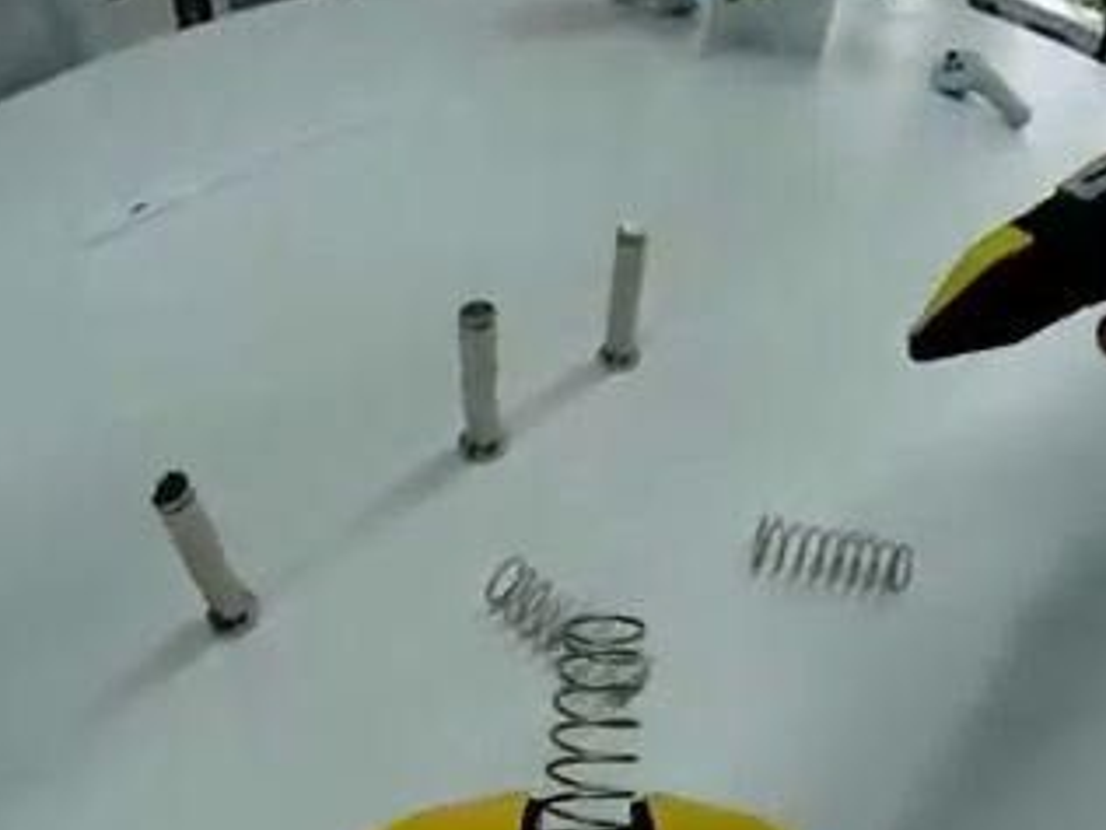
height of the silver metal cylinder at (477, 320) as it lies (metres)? Roughly 0.058 m.
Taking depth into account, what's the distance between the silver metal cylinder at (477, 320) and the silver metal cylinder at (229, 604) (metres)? Roughly 0.111 m.
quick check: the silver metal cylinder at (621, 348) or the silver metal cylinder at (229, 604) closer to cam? The silver metal cylinder at (229, 604).
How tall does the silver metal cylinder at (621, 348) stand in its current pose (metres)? Roughly 0.057 m.
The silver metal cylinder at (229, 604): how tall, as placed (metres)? Roughly 0.059 m.
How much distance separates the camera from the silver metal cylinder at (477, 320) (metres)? Roughly 0.216 m.
